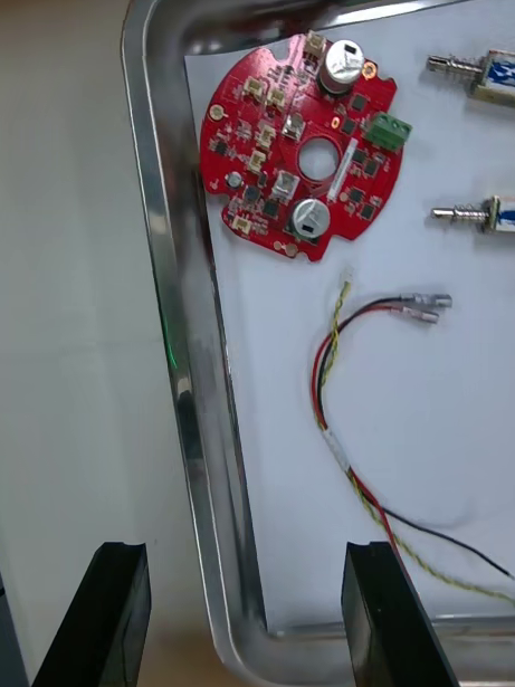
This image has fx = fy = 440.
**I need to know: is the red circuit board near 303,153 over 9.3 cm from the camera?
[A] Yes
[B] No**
[A]

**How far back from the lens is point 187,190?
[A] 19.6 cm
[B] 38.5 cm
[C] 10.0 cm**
[A]

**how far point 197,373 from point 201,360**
0.7 cm

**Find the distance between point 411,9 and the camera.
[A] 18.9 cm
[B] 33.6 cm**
[A]

